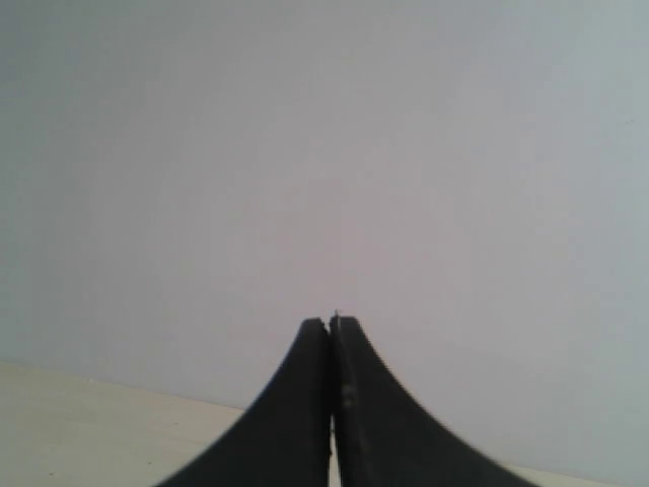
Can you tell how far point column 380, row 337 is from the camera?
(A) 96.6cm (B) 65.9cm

(B)

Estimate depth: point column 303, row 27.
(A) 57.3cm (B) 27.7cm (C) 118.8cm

(A)

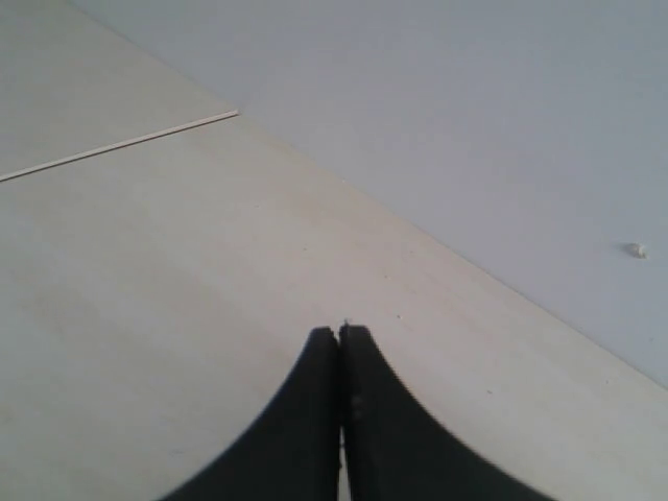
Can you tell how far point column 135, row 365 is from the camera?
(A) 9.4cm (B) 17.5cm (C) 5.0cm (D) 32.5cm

(D)

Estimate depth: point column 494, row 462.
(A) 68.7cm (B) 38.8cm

(B)

